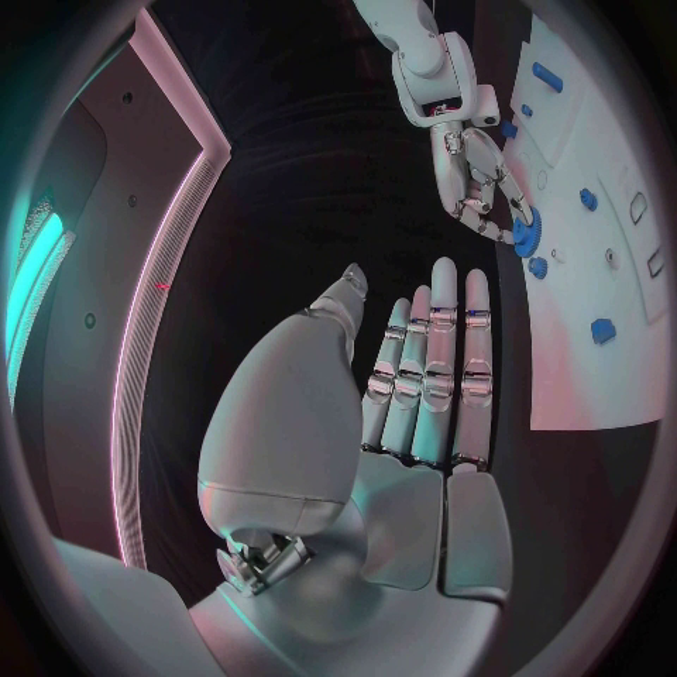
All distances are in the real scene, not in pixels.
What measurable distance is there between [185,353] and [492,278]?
1.097 m

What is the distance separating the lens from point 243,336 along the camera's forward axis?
0.588 meters

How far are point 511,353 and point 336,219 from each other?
512 millimetres

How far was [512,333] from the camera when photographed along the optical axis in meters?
0.245

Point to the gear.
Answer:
[526,233]

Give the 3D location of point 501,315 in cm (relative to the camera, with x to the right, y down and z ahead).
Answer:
(28.2, -3.4, 27.3)

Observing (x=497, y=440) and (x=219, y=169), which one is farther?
(x=219, y=169)

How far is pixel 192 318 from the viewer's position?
2.363ft

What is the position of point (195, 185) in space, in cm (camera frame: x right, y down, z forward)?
(-96.9, -81.1, 88.9)

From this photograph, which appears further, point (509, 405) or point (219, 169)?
point (219, 169)

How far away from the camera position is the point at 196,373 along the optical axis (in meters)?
0.657

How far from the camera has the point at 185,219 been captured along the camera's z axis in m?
0.880

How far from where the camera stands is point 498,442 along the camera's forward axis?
0.225 metres

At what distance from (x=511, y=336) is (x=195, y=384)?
3.251 feet

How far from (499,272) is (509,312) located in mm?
73

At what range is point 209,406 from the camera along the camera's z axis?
0.612 m

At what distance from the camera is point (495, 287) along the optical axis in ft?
0.962
